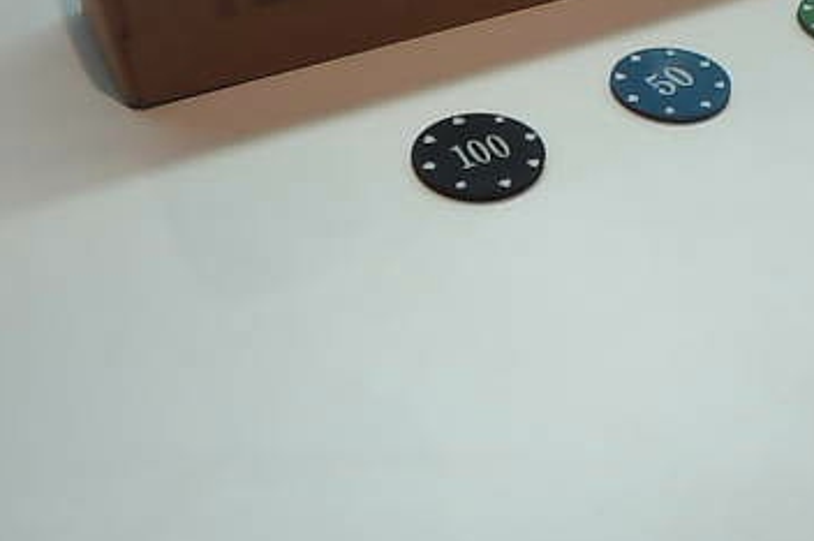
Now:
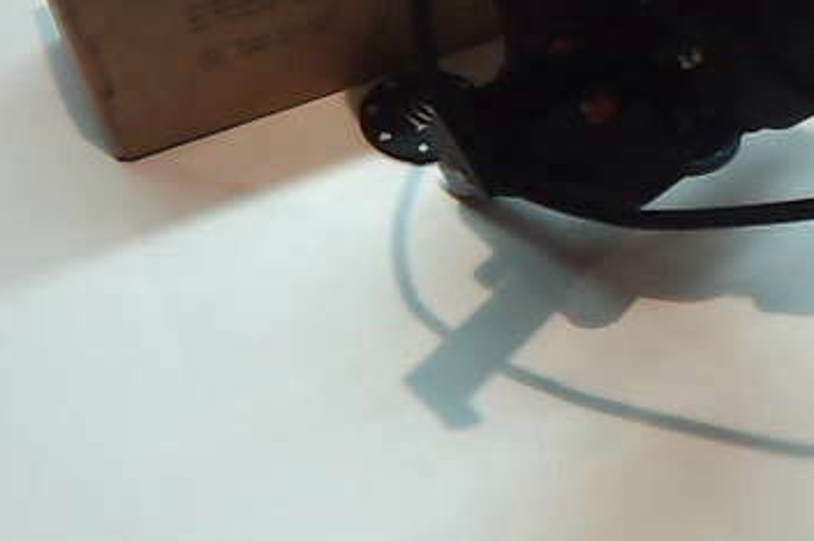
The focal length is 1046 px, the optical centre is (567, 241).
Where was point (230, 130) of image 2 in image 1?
[240, 86]
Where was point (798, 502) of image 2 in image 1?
[799, 390]
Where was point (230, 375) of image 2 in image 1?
[239, 284]
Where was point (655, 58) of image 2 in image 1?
moved
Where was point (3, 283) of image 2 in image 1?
[18, 207]
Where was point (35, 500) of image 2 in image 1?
[45, 387]
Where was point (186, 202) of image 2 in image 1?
[197, 143]
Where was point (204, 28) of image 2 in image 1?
out of view
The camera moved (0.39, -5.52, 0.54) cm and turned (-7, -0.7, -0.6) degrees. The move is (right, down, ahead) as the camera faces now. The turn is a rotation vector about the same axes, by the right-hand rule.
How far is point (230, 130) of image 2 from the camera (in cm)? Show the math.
Same point in image 1: (240, 86)
Lens distortion: small
With the camera's turn undone = (240, 86) rotated by (7, 0.7, 0.6) degrees = (248, -50)
Shift in y = -50 - 130 = -180 px
Pixels from centre = -50 - 241 = -291 px
Depth = (focal length × move down - pixels from centre × move ahead) / shift = (1046 × (-5.52) - (-291) × 0.54) / (-180) = (-5773.92 - (-157.14)) / (-180) = -5616.78 / (-180) = 31.2 cm
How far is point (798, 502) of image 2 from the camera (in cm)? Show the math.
Same point in image 1: (799, 390)
Lens distortion: small
With the camera's turn undone = (799, 390) rotated by (7, 0.7, 0.6) degrees = (809, 264)
Shift in y = 264 - 502 = -238 px
Pixels from centre = 264 - 241 = 23 px
Depth = (focal length × move down - pixels from centre × move ahead) / shift = (1046 × (-5.52) - 23 × 0.54) / (-238) = (-5773.92 - 12.42) / (-238) = -5786.34 / (-238) = 24.3 cm
